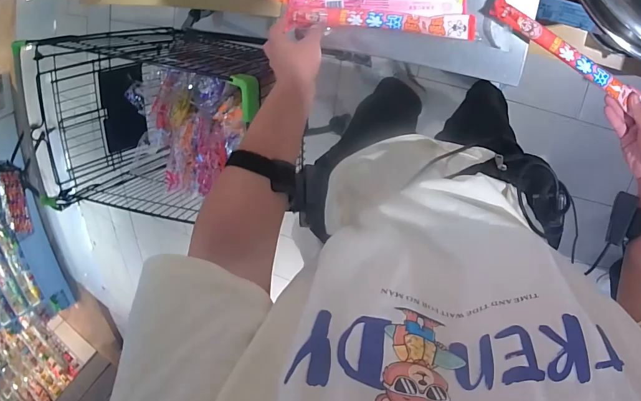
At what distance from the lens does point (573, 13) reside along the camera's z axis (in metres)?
0.477

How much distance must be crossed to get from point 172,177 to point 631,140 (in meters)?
1.070

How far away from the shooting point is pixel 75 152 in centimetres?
105.0

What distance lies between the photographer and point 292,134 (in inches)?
17.46

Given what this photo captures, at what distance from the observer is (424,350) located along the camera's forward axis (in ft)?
0.836

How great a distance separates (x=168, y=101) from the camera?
3.174 feet

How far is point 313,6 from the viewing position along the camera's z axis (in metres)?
0.535

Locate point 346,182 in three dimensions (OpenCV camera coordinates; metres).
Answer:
(0.037, -0.026, 0.548)

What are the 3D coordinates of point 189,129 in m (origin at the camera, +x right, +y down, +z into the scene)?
(-0.341, -0.164, 0.932)

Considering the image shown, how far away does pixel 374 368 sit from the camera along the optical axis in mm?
235

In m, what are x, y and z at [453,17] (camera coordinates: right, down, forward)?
(0.171, -0.246, 0.450)

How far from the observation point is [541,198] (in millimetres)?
437

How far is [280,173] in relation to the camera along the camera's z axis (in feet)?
1.341
